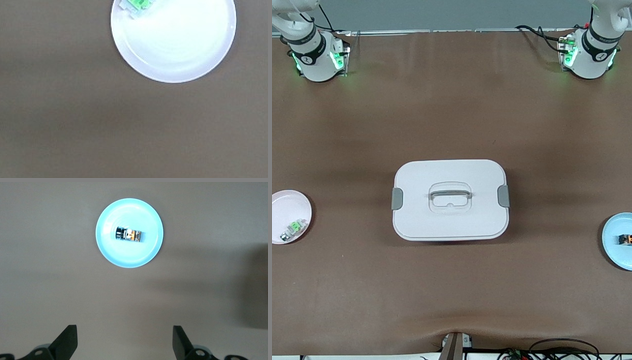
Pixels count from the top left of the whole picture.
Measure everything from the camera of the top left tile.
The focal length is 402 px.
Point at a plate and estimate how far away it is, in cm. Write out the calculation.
Pixel: (191, 47)
Opposite edges: (110, 20), (236, 20)
Size in pixels = 236 - 110 = 126 px
True size ≈ 18.7 cm
Distance = focal length * true size / size in pixels = 402 * 18.7 / 126 = 59.7 cm
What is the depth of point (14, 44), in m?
0.62
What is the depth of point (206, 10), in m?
0.60
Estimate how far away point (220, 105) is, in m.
0.62
